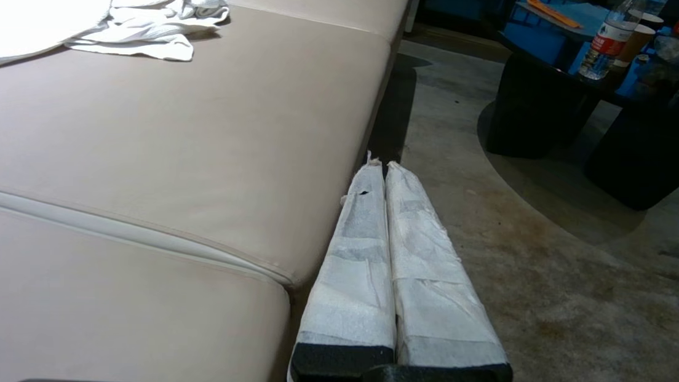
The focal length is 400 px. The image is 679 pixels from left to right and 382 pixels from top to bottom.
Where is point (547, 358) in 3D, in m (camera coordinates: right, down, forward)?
(0.456, 0.369, 0.860)

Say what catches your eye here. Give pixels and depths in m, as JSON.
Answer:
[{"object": "sofa", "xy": [197, 154], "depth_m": 0.520}]

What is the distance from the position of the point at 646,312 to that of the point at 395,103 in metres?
1.079

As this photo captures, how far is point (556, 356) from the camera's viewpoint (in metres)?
0.868

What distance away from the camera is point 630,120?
1211 millimetres

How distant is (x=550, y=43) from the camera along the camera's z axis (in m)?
1.116

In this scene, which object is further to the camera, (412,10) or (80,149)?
(412,10)

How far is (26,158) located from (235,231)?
27.4 centimetres

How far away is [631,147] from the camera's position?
1.239 meters

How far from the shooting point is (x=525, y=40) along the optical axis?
109.3 centimetres

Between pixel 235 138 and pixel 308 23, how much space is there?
51.8 centimetres

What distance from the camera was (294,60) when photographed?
765mm

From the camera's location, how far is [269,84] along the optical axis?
0.677 m

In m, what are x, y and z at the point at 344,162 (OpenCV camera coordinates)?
(0.007, -0.040, 0.577)

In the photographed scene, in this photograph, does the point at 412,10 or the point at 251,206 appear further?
the point at 412,10

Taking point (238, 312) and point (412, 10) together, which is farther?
point (412, 10)

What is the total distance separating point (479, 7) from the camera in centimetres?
230.6

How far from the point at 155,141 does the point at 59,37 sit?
0.321 m
